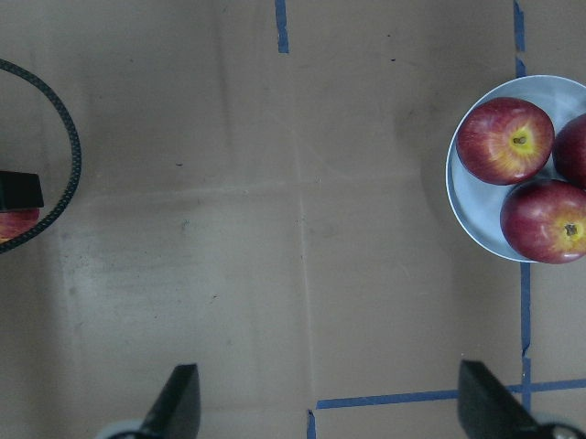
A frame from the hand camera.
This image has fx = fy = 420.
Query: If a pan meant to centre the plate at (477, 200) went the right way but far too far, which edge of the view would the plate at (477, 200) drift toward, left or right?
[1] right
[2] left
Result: 2
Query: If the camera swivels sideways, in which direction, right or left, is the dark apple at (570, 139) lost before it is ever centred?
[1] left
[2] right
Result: 1
